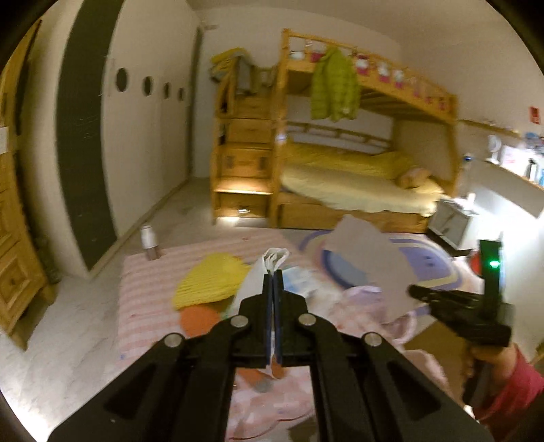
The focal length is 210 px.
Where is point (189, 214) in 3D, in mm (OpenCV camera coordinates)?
(-696, -134, 1679)

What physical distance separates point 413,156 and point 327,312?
9.209 ft

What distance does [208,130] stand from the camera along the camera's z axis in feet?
8.047

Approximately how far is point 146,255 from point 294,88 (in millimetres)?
2245

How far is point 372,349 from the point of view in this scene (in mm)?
60

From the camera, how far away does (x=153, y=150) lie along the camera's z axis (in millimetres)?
1490

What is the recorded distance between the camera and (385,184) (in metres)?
1.916

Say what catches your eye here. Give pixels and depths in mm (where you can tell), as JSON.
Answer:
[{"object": "pink checked table", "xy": [143, 292], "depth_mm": 362}, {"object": "white paper bag", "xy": [262, 272]}]

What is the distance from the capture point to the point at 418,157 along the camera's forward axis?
2.100m

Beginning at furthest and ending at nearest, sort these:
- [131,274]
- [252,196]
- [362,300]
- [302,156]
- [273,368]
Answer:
[302,156] > [252,196] > [362,300] > [131,274] > [273,368]

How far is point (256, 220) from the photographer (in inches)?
65.17

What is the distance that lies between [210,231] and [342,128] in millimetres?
2270

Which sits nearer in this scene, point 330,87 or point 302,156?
point 330,87

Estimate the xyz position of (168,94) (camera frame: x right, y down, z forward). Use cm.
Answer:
(-96.1, -126.4, 147.4)

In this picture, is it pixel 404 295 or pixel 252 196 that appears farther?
pixel 252 196

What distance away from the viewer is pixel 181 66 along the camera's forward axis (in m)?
1.540

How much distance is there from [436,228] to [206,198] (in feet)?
7.458

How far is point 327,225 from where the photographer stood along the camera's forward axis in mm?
1571
